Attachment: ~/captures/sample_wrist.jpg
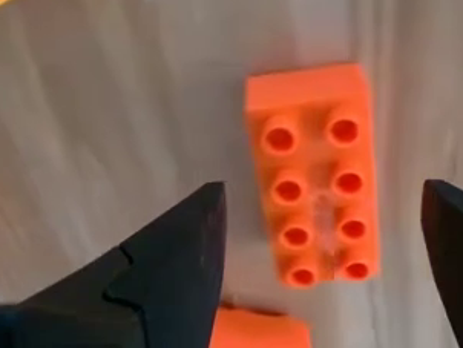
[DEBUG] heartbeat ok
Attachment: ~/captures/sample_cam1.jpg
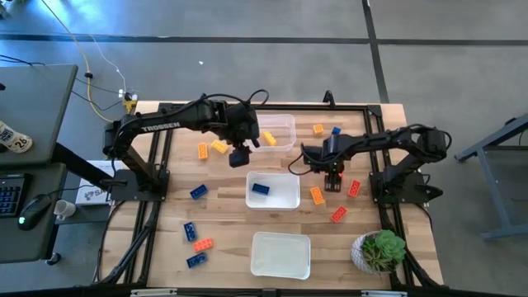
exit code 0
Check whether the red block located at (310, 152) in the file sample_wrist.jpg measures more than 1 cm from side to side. Yes
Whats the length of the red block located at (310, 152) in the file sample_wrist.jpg 6.5 cm
